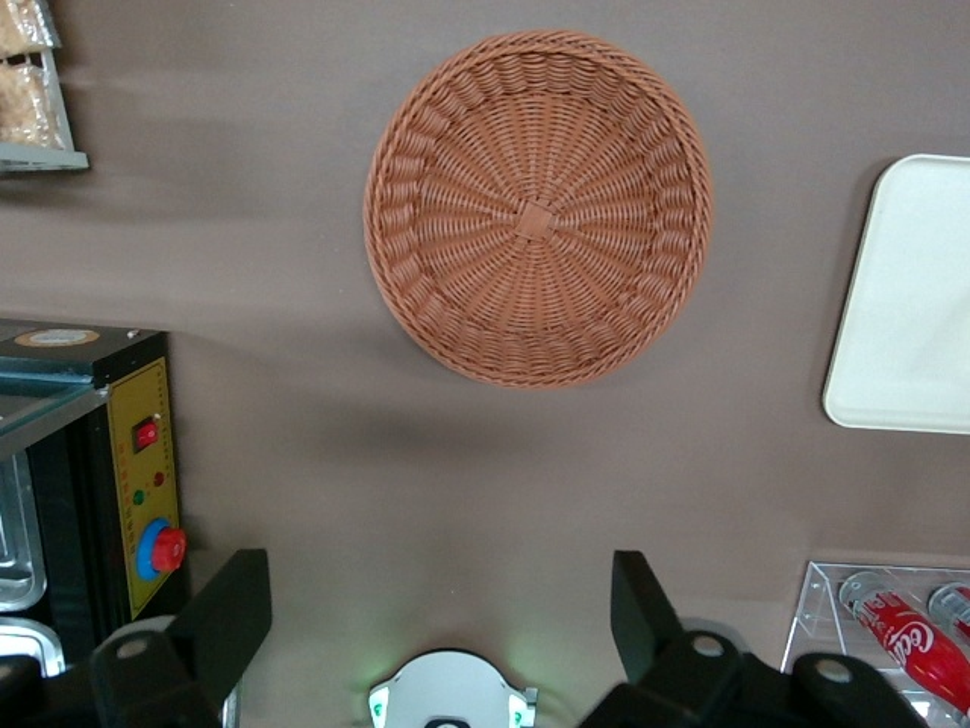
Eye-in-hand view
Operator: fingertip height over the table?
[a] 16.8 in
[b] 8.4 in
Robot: a
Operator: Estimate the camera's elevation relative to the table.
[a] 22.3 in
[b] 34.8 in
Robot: a
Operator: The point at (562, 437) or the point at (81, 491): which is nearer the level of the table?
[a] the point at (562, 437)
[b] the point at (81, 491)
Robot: a
